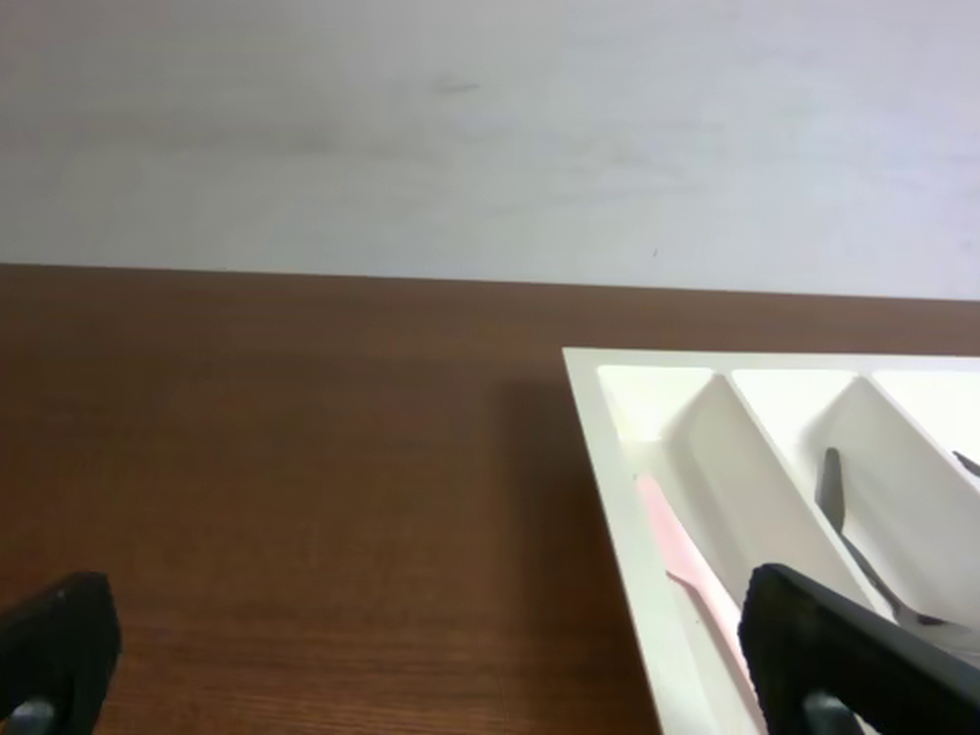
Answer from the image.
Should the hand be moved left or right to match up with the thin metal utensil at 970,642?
Right.
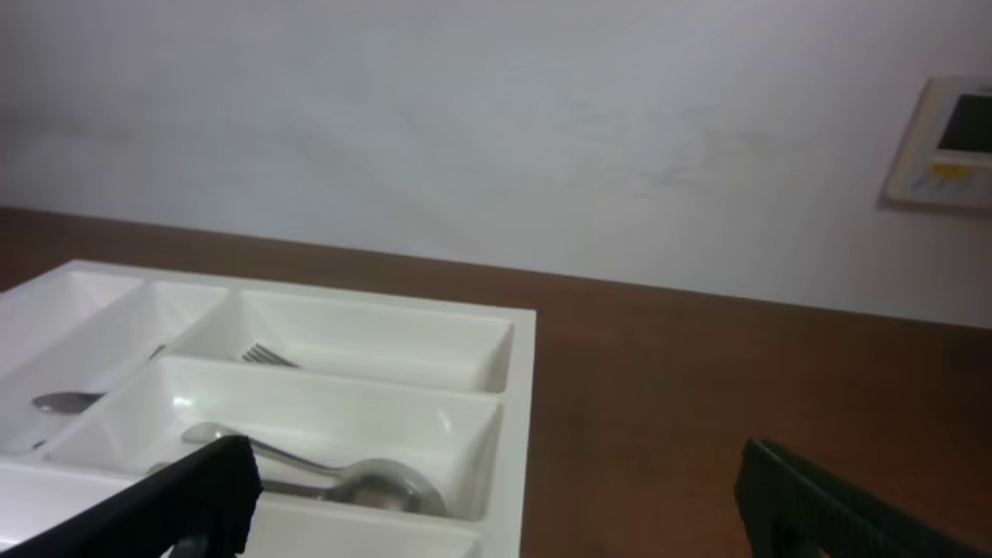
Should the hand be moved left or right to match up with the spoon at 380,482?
Left.
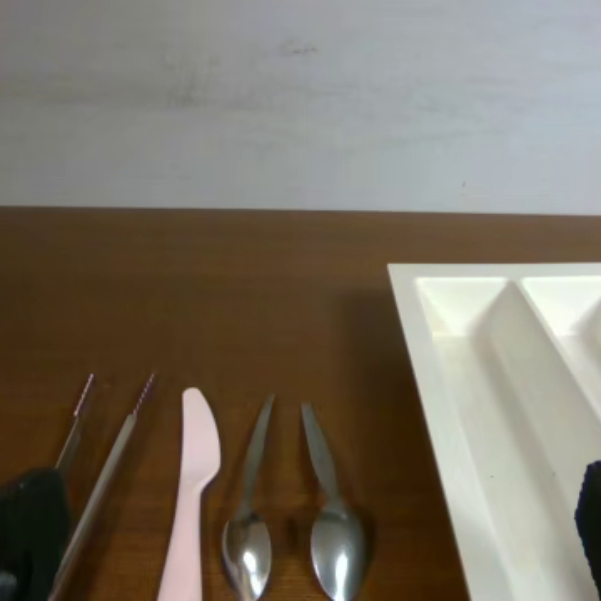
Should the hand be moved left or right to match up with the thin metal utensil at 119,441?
Left.
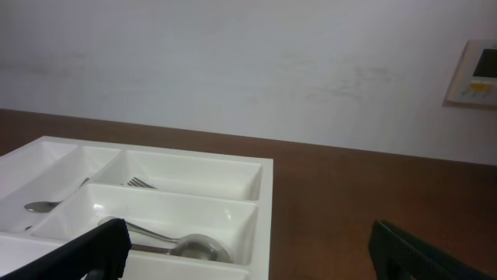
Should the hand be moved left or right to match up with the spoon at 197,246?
Left.
